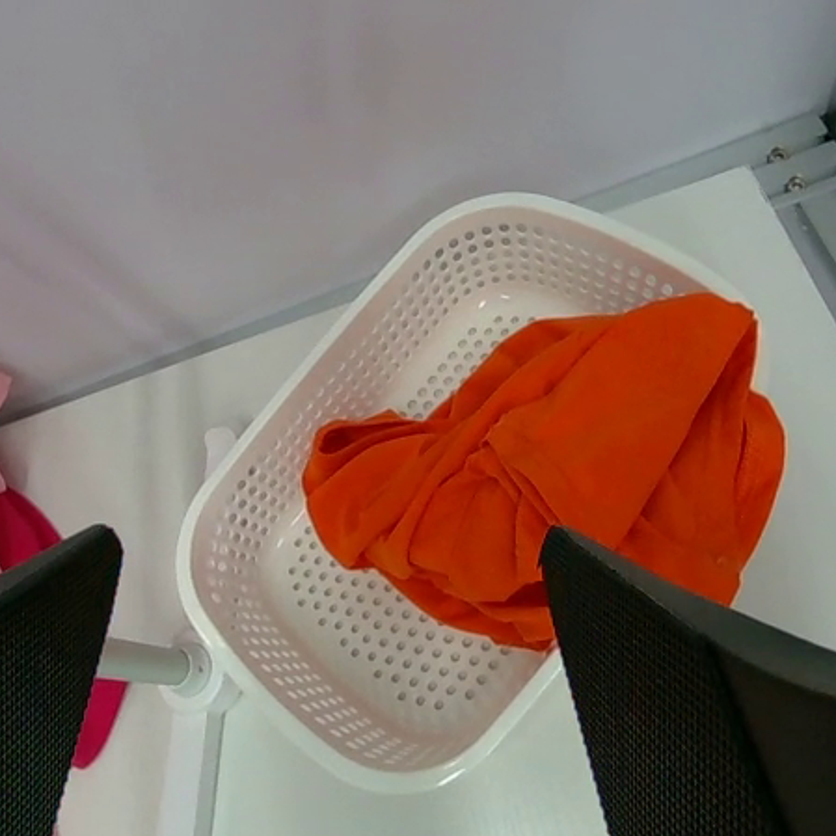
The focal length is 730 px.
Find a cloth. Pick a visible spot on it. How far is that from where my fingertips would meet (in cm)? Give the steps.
Where the fingertips would meet: pixel (332, 534), depth: about 14.9 cm
Cloth: pixel (620, 427), depth: about 36.9 cm
Forward = object depth - fingertip depth = 36.9 - 14.9 = 22.0 cm
Right of the fingertips: about 14.5 cm
Down from the fingertips: about -2.9 cm
Straight-line distance = sqrt(forward^2 + right^2 + down^2) = sqrt(22.0^2 + 14.5^2 + (-2.9)^2) = 26.5 cm
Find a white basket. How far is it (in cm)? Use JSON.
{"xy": [397, 699], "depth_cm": 46.6}
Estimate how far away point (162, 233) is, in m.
0.52
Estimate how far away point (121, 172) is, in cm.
47.1
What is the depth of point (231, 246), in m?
0.55
